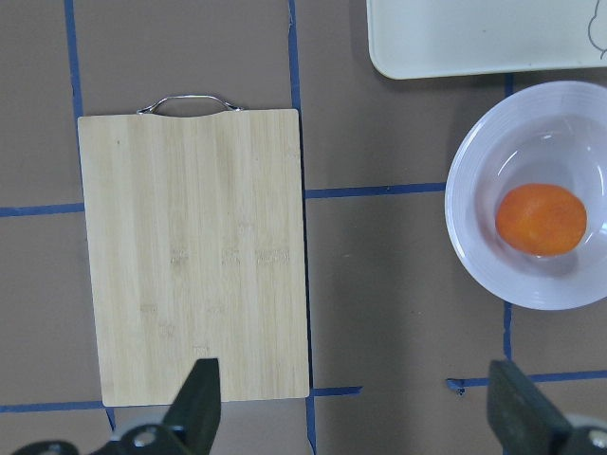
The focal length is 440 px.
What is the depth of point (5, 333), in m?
0.511
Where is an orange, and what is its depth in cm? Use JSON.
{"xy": [541, 220], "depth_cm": 45.4}
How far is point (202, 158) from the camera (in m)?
0.484
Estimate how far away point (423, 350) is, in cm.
52.4
